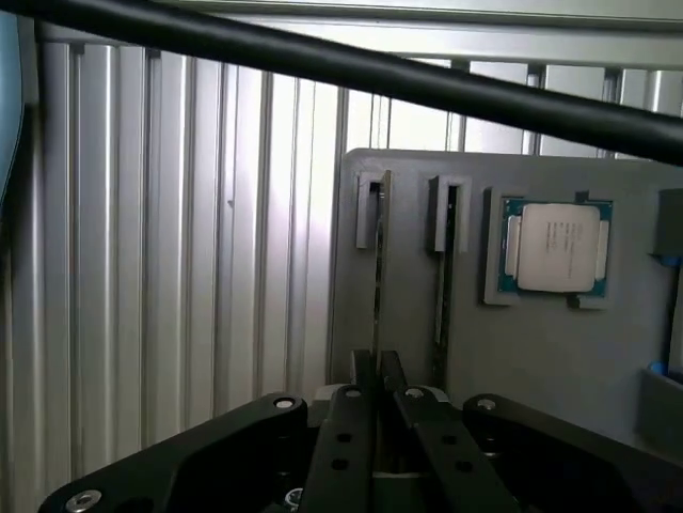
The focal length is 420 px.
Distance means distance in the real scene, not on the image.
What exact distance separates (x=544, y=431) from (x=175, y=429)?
0.668 feet

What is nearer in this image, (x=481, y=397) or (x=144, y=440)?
(x=481, y=397)

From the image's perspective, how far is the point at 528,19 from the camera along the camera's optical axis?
21.3 cm

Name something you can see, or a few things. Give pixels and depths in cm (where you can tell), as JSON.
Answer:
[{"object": "processor chip", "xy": [555, 246], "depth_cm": 20.1}, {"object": "ram", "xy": [380, 266], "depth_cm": 21.4}, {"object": "grey holder", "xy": [533, 353], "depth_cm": 21.8}, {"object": "black cable", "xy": [374, 71]}]

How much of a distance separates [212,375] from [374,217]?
0.12 m

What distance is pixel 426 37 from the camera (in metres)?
0.21

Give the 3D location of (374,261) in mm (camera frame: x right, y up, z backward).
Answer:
(17, 0, -217)

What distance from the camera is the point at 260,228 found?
22.4cm

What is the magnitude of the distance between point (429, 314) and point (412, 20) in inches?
6.02

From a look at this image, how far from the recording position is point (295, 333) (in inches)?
8.99

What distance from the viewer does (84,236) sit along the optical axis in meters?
0.23

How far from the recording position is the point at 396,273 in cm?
21.7

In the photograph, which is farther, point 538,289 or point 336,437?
point 538,289

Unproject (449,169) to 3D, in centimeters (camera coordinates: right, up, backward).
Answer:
(5.5, 4.7, -21.2)

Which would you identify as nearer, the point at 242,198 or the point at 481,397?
the point at 481,397

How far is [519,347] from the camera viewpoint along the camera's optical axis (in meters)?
0.22

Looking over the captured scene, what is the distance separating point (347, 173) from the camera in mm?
215

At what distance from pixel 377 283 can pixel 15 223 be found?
198 mm
